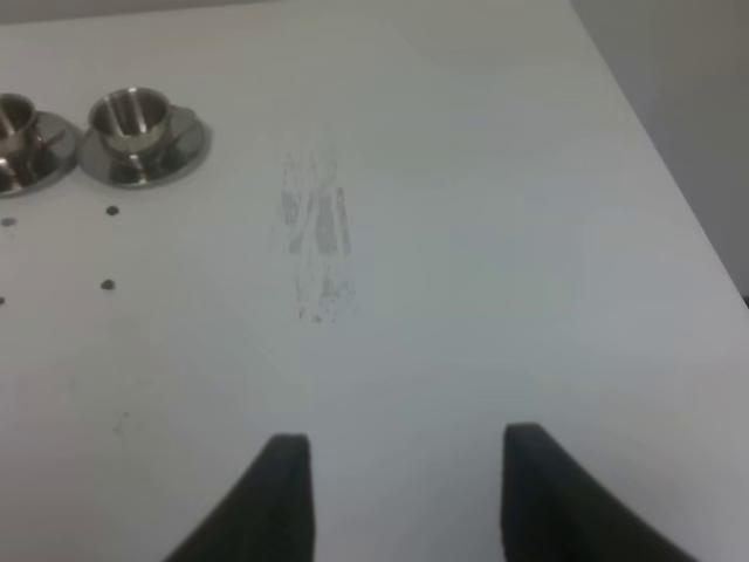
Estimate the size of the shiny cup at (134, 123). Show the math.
Actual span ≈ 5.8 cm
Opposite edges: (90, 123), (170, 123)
Span in pixels = 170 - 90 = 80 px
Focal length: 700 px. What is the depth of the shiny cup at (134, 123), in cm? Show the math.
Depth = focal length · actual span / span in pixels = 700 · 5.8 / 80 = 50.8 cm
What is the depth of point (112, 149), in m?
0.51
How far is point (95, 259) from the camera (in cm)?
47.3
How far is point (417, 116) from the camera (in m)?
0.57
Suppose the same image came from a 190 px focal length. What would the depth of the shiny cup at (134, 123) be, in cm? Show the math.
Depth = focal length · actual span / span in pixels = 190 · 5.8 / 80 = 13.8 cm
